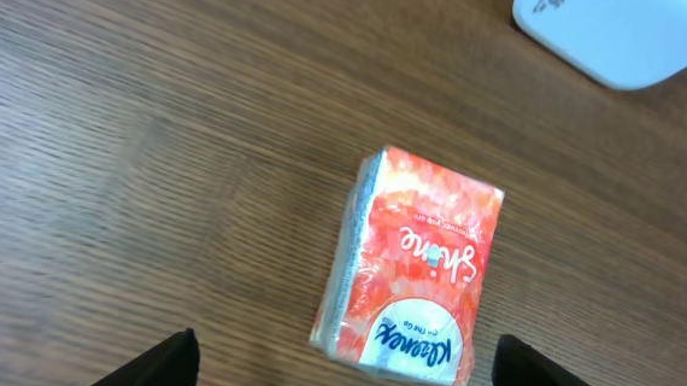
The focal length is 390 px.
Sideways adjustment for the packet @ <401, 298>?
right by 1.8 cm
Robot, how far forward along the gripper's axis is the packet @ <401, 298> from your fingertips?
3.4 cm
